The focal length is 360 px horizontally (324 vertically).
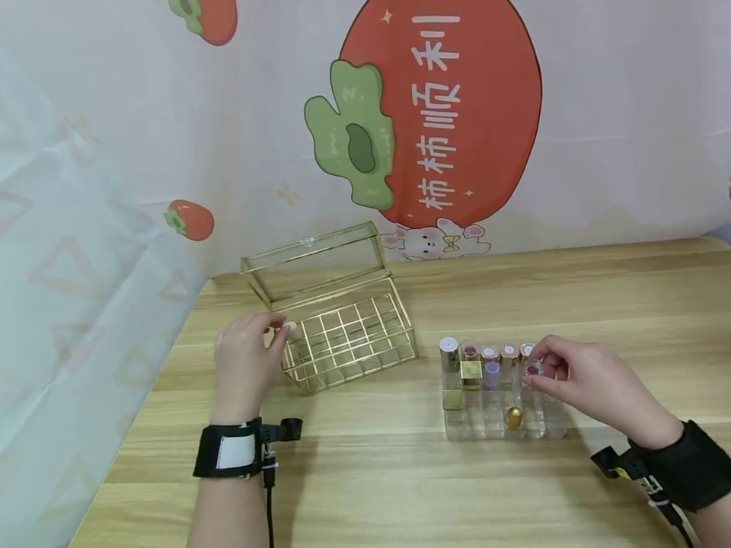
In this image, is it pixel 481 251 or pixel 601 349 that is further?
pixel 481 251

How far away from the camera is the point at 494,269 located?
0.646 metres

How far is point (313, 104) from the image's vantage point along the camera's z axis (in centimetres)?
47.4

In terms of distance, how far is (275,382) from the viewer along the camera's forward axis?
22.89 inches

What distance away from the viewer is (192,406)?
0.577 m

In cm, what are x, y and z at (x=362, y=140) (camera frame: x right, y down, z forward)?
(-0.3, -20.3, 49.3)

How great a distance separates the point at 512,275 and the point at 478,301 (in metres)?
0.090

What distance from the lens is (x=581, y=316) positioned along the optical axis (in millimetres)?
524

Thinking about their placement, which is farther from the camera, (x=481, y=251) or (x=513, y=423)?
(x=481, y=251)

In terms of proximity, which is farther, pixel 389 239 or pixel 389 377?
pixel 389 239

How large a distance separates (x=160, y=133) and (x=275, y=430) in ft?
1.653

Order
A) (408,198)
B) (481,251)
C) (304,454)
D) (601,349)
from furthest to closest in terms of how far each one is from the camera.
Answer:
(481,251), (408,198), (304,454), (601,349)

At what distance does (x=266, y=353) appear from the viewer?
1.455ft

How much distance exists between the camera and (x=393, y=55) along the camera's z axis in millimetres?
402

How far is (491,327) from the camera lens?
0.549 meters

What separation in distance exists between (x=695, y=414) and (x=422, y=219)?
47.4 centimetres

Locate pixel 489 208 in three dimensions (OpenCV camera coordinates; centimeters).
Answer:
(20.3, -12.0, 56.6)

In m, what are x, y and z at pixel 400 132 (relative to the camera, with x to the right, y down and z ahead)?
(0.051, -0.226, 0.513)

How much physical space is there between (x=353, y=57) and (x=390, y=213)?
251 mm

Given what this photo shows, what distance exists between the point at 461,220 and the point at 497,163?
0.129 meters

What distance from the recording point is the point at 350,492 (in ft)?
1.456

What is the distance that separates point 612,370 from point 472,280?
1.102ft

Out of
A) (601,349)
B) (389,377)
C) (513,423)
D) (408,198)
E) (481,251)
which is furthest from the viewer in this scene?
(481,251)
